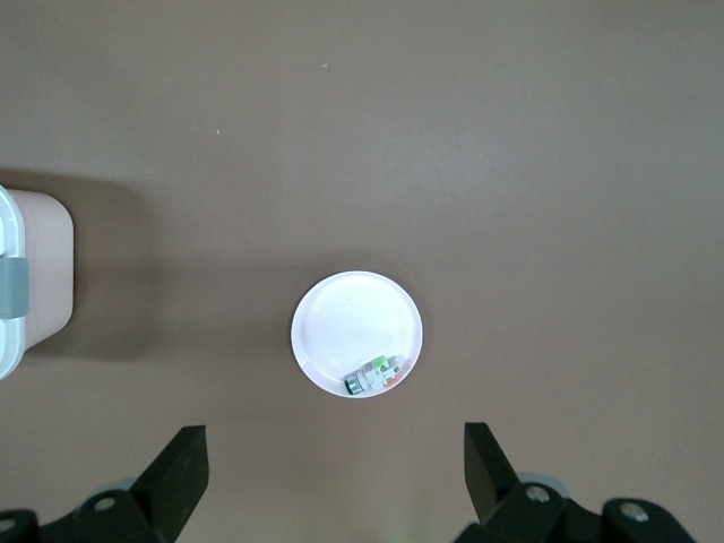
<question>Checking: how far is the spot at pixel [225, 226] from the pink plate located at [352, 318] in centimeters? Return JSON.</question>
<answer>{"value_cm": 21.8}</answer>
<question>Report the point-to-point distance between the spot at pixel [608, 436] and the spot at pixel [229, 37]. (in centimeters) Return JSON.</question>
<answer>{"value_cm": 79.2}</answer>
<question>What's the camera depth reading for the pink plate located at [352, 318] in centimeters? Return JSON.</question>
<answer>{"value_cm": 62.8}</answer>
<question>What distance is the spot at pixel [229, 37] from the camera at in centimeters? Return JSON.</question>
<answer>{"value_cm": 56.9}</answer>
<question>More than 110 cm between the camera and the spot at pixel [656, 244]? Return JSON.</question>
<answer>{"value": false}</answer>
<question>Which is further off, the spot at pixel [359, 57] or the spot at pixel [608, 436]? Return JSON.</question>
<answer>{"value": "spot at pixel [608, 436]"}</answer>
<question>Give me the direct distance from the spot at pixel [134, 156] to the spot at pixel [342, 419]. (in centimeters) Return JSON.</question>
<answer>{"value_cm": 47.2}</answer>
